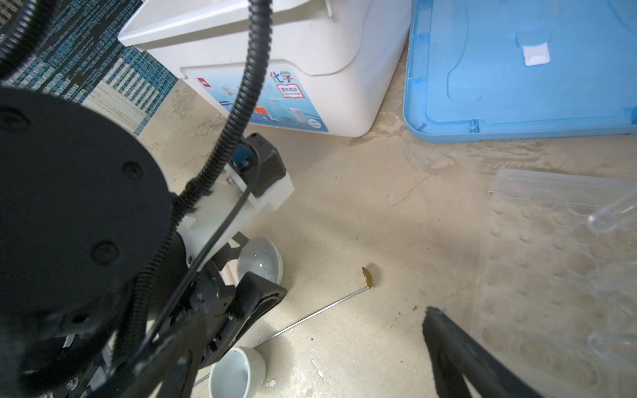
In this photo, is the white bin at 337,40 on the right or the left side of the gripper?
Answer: right
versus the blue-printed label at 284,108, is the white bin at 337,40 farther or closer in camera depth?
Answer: closer
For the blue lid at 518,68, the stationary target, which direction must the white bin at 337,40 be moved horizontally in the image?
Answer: right
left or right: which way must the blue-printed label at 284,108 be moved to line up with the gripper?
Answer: right
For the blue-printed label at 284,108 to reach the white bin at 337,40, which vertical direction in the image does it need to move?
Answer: up
